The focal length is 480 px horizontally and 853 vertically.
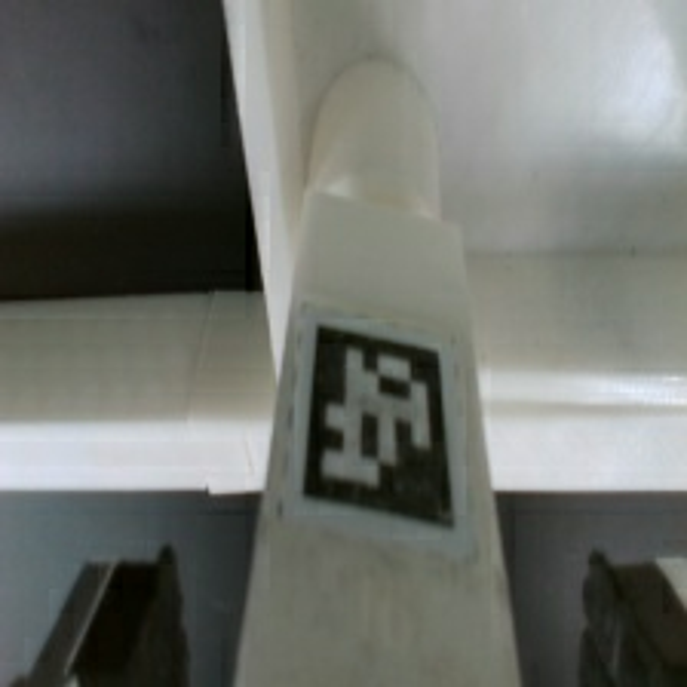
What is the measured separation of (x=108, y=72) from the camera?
128 mm

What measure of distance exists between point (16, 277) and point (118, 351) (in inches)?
1.60

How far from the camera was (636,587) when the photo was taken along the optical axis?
7.5 centimetres

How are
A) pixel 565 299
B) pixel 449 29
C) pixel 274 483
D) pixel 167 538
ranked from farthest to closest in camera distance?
pixel 167 538 → pixel 565 299 → pixel 449 29 → pixel 274 483

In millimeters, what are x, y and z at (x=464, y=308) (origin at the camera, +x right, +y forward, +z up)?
(21, 88, 3)

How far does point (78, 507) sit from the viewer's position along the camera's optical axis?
226 millimetres

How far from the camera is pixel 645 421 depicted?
0.432 ft

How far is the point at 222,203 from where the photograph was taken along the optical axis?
0.145 meters

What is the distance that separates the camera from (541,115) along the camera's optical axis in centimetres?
12.5

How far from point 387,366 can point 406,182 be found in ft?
0.133

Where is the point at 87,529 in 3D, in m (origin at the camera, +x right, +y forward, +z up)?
(-0.126, 0.234, -0.052)

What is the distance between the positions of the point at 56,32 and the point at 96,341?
2.22 inches

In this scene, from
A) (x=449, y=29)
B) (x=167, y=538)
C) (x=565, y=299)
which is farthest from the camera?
(x=167, y=538)

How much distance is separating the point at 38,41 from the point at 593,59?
140 mm

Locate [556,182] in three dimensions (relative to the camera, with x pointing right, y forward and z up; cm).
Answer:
(5.7, 13.3, 2.4)

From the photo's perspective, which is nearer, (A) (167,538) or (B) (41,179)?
(B) (41,179)

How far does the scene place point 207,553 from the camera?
0.238 metres

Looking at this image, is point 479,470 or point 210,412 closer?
point 479,470

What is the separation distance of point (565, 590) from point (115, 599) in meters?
0.214

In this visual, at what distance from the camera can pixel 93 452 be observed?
15.0cm

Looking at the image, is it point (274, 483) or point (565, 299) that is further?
point (565, 299)

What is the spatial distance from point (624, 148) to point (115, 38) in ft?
0.436

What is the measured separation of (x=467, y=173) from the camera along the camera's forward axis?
13.4cm
